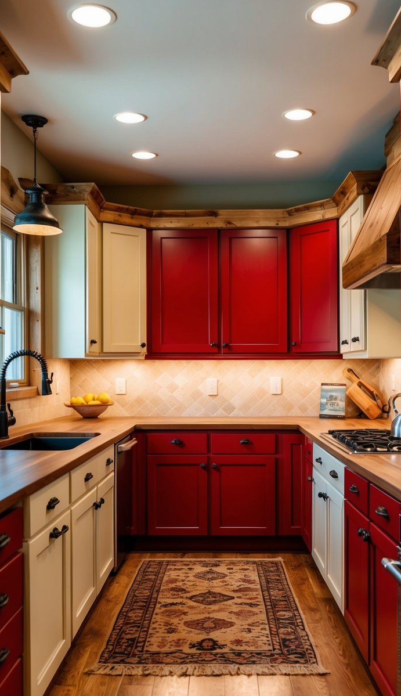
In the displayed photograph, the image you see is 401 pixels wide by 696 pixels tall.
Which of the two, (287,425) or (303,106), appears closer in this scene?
(303,106)

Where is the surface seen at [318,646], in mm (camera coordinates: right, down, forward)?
(536, 1354, 2609)

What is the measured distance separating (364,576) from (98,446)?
53.5 inches

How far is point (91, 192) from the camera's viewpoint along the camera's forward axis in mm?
3779

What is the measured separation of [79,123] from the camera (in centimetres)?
334

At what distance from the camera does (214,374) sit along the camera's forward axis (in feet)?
14.7

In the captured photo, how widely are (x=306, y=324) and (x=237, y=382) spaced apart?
0.71 metres

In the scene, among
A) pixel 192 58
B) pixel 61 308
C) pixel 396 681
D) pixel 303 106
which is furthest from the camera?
pixel 61 308

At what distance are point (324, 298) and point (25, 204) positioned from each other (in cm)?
209

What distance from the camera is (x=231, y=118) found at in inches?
129

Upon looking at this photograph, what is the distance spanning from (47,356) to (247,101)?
6.51 ft

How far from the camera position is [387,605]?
6.32ft

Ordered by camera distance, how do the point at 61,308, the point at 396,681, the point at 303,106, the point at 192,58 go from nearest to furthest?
the point at 396,681, the point at 192,58, the point at 303,106, the point at 61,308

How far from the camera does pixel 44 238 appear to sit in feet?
12.6

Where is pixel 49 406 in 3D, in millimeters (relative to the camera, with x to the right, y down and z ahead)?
(-1038, 399, 3987)

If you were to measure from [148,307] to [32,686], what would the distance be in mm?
2781

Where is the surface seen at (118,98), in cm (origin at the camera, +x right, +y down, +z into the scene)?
(-43, -131, 304)

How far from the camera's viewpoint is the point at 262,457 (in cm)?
390

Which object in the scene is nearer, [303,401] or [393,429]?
[393,429]

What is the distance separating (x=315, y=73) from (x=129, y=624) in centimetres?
283

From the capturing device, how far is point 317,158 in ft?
13.0

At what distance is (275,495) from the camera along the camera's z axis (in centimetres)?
391

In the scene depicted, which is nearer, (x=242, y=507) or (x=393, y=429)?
(x=393, y=429)
